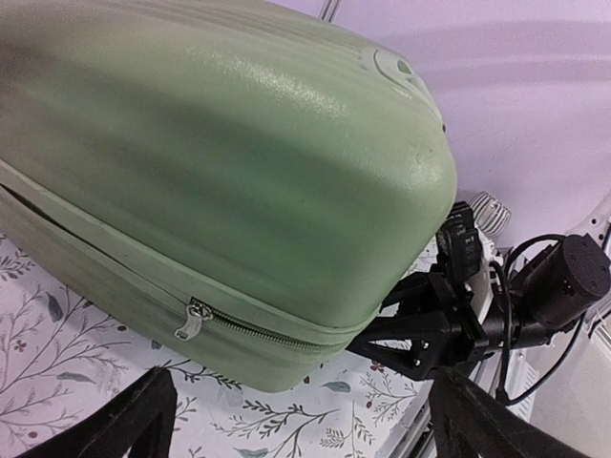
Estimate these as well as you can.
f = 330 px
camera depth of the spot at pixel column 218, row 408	9 in
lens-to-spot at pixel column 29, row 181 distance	6 in
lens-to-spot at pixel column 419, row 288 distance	10 in
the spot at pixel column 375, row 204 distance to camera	5 in
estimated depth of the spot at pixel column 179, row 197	5 in
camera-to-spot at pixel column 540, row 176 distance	23 in
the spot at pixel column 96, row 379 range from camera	8 in
